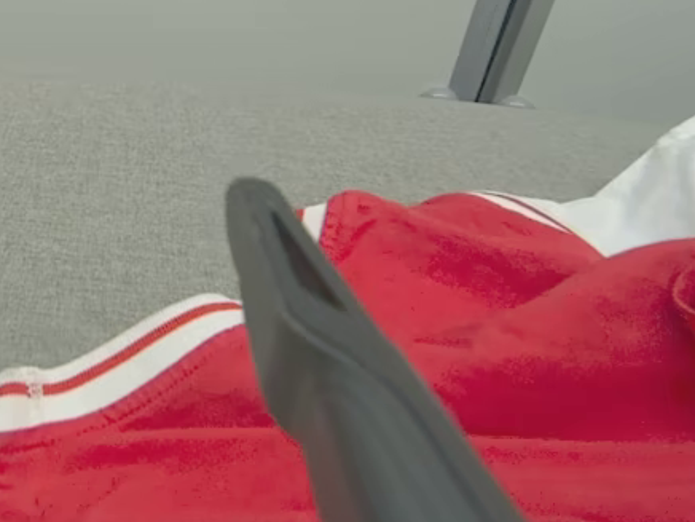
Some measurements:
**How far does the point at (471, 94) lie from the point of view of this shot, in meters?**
0.766 m

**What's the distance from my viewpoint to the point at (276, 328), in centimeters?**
8.7 cm

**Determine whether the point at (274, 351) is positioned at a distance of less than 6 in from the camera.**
yes

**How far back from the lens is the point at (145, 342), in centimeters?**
23.0 cm

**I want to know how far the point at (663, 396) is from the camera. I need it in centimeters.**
25.0 cm

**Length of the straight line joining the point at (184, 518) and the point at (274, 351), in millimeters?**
115 mm

